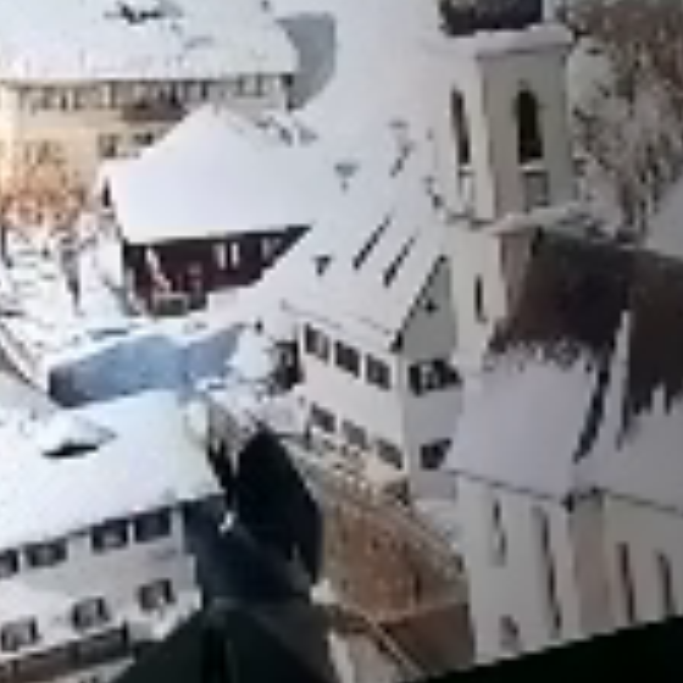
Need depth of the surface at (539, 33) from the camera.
~40.4 cm
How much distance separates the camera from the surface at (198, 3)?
~34.5 cm
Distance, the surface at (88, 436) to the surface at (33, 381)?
~1.8 cm
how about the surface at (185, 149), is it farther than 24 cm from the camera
yep
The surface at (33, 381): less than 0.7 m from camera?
yep
